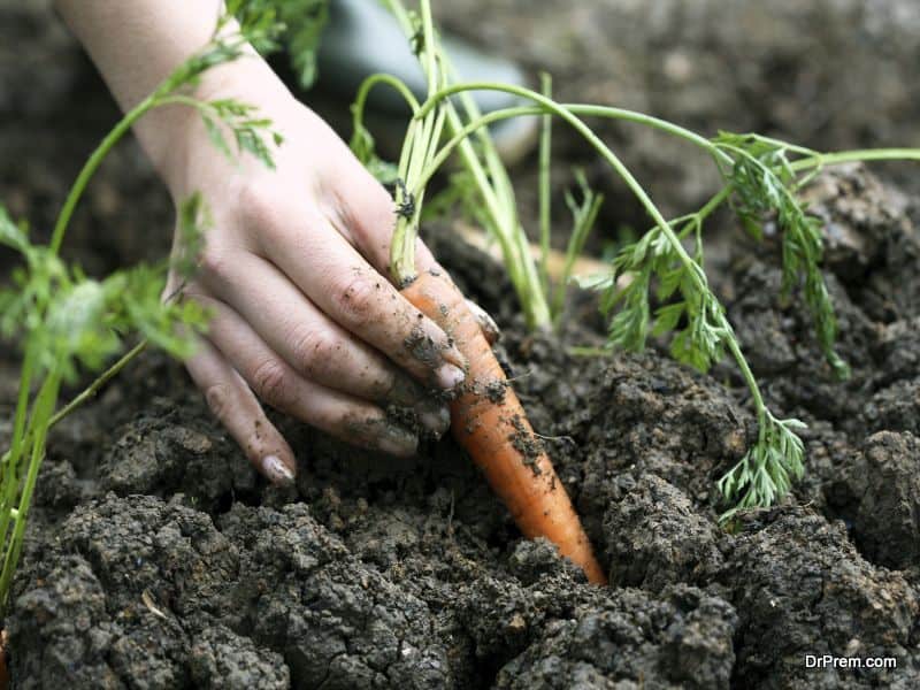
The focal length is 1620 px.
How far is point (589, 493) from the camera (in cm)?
62.6
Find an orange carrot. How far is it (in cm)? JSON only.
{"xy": [501, 430], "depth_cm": 62.4}
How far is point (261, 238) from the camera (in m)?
0.594
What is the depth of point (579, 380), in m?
0.698
